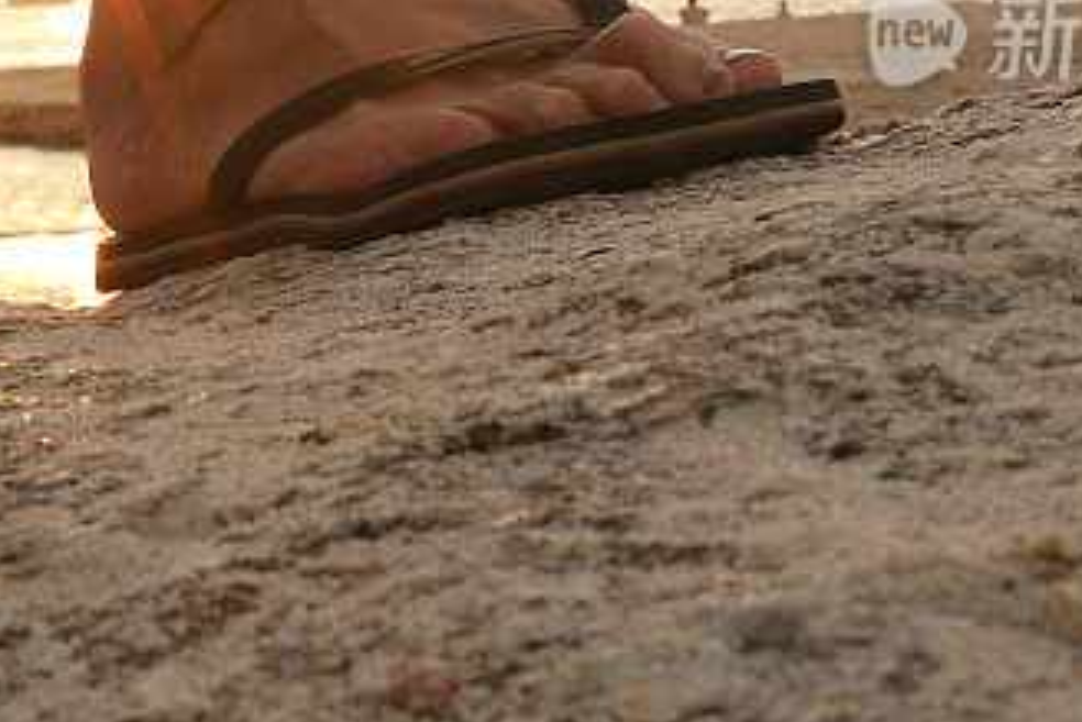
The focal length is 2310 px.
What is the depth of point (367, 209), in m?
0.77
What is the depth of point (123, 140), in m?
0.87
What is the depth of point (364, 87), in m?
0.81
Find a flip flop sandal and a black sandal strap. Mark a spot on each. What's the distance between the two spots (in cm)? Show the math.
Flip flop sandal: at (466, 169), depth ≈ 77.8 cm
Black sandal strap: at (400, 74), depth ≈ 80.9 cm
Gap across the image ≈ 3.8 cm
Depth gap = 80.9 - 77.8 = 3.1 cm
Straight-line distance = √(gap across the image² + depth gap²) = √(3.8² + 3.1²) = 4.9 cm
